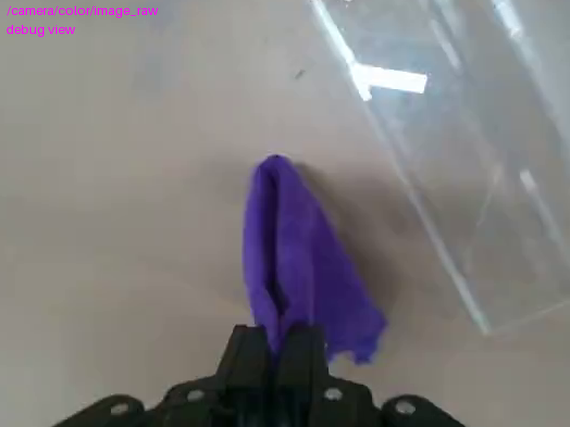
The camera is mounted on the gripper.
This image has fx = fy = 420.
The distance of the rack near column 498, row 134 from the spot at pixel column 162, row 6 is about 279 millimetres.
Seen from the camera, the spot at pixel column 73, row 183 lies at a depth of 387 millimetres.
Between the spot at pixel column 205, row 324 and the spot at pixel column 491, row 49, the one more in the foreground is the spot at pixel column 491, row 49.
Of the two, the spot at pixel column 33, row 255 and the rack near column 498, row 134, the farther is the spot at pixel column 33, row 255.
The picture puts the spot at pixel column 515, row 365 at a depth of 345 millimetres.
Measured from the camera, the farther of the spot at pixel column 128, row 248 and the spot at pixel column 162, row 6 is the spot at pixel column 128, row 248.
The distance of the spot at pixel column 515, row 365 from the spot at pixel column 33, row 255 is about 450 millimetres.
